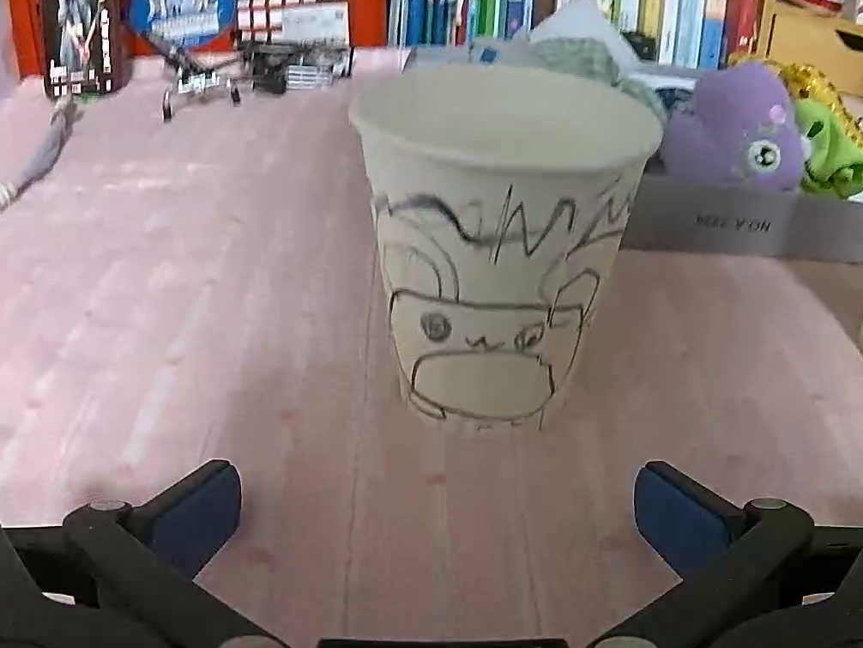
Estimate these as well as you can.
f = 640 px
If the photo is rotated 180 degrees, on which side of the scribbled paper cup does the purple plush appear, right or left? left
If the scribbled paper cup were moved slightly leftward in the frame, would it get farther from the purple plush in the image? yes
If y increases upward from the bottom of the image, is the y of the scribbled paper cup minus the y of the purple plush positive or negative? negative
